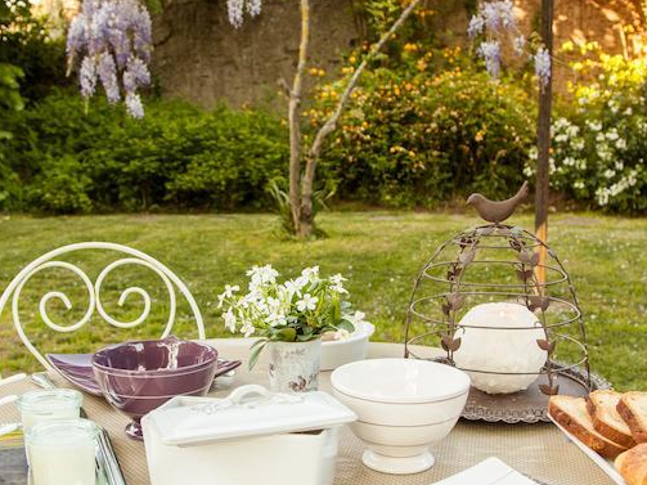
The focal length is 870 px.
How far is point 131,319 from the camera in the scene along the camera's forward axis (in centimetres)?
494

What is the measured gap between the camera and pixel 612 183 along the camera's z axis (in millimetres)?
8137

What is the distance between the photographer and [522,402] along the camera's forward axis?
1.42 meters

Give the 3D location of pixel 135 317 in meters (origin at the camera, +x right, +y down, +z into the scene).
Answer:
(-1.12, 0.44, 5.07)

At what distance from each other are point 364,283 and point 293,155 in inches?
62.6

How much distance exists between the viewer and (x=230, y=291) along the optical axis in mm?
1529

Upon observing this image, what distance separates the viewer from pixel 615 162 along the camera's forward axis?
810 cm

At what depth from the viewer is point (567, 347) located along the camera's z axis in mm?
4344

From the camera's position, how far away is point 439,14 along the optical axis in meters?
10.6

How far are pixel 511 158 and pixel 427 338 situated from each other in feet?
20.5

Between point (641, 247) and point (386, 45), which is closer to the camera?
point (641, 247)

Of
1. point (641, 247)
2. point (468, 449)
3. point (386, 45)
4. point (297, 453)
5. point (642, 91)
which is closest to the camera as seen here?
point (297, 453)

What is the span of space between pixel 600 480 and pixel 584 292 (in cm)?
416

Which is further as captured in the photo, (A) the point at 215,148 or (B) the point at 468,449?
(A) the point at 215,148

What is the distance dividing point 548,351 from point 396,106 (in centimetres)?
796

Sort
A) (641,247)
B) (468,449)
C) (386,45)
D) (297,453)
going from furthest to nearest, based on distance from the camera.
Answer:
(386,45)
(641,247)
(468,449)
(297,453)

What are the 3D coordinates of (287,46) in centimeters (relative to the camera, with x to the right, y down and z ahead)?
(-46, -247, 1103)

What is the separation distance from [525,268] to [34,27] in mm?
10500

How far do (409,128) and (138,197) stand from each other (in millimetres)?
2961

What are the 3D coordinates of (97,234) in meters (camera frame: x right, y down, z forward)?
(-1.90, -0.06, 7.16)

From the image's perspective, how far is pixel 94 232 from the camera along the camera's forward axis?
7.31 metres

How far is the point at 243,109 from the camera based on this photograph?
10.4 meters

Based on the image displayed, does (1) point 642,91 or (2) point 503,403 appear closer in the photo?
(2) point 503,403
